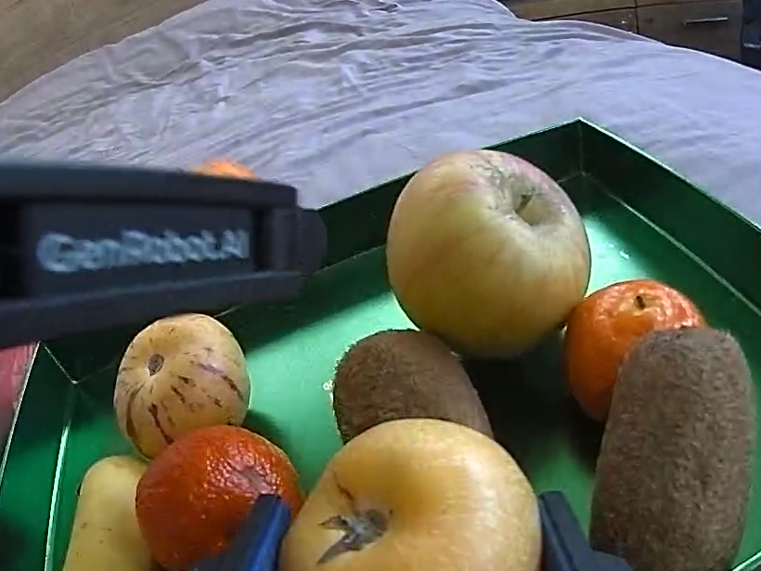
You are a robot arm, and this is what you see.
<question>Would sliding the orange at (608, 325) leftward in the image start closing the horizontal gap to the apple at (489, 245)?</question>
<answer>yes</answer>
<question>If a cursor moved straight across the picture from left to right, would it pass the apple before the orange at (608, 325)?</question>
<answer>yes</answer>
